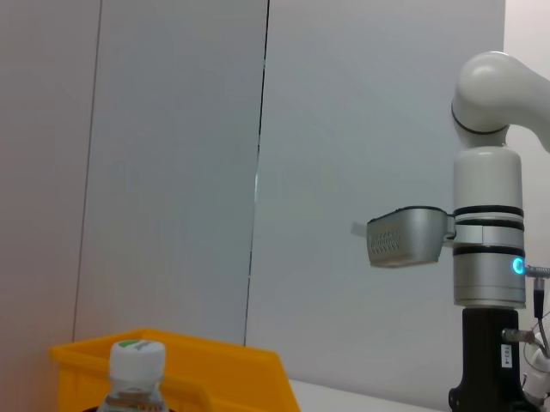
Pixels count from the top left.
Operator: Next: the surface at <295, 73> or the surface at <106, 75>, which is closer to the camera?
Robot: The surface at <106, 75>
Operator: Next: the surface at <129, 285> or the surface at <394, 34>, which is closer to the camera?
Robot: The surface at <129, 285>
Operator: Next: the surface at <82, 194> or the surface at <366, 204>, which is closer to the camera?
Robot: The surface at <82, 194>
